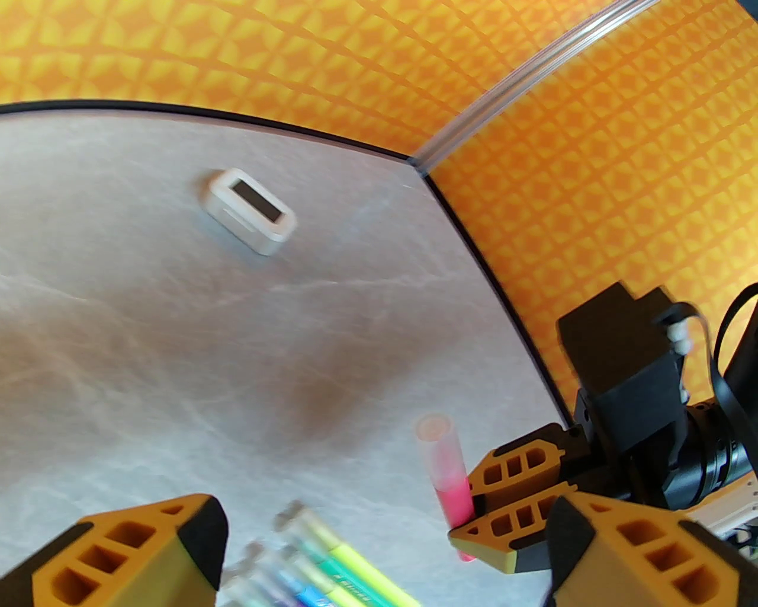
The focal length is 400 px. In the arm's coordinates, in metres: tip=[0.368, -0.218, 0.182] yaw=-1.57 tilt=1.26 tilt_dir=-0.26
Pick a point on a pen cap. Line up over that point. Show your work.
Pen cap: at (435, 433)
Spot straight below the gripper: (181, 538)
Gap right in the image ≈ 0.042 m
Gap up in the image ≈ 0.033 m
Image right, in the arm's axes = (cos(yaw), sin(yaw)) = (cos(-1.57), sin(-1.57)) = (0.001, -1.000)
Image up, in the arm's axes = (-sin(yaw), cos(yaw)) = (1.000, 0.001)
Move = gap right · image right + gap up · image up = 0.042 · (0.001, -1.000) + 0.033 · (1.000, 0.001) = (0.033, -0.042) m
New position = tip + move = (0.368, -0.218) + (0.033, -0.042) = (0.401, -0.260) m
Distance to move = √(0.033² + (-0.042)²) = 0.053 m
Lined up to begin with (within 0.02 m)? 0.053 ≥ 0.02, so no
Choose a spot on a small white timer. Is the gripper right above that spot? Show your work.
Small white timer: at (238, 201)
Spot straight below the gripper: (181, 538)
Gap right in the image ≈ -0.027 m (measured parallel to the ground, though from here the point appears right of the landing spot)
Gap up in the image ≈ 0.272 m
Image right, in the arm's axes = (cos(yaw), sin(yaw)) = (cos(-1.57), sin(-1.57)) = (0.001, -1.000)
Image up, in the arm's axes = (-sin(yaw), cos(yaw)) = (1.000, 0.001)
Move = gap right · image right + gap up · image up = -0.027 · (0.001, -1.000) + 0.272 · (1.000, 0.001) = (0.272, 0.027) m
New position = tip + move = (0.368, -0.218) + (0.272, 0.027) = (0.640, -0.191) m
Distance to move = √(0.272² + 0.027²) = 0.273 m
Lined up (within 0.02 m)? 0.273 ≥ 0.02, so no
